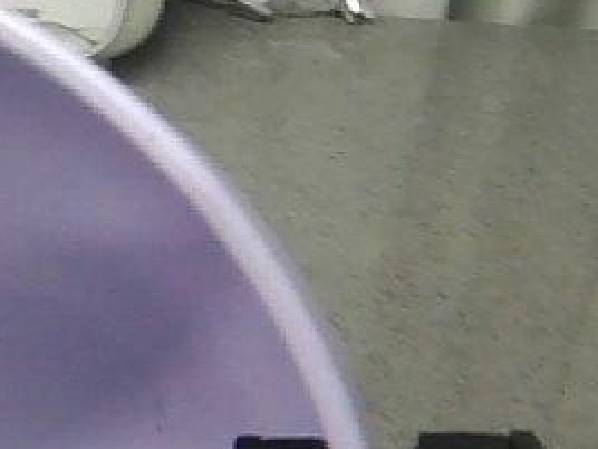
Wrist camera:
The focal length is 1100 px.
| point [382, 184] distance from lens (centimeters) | 71.0 |
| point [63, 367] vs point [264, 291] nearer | point [264, 291] |
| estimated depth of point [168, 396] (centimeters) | 14.8 |
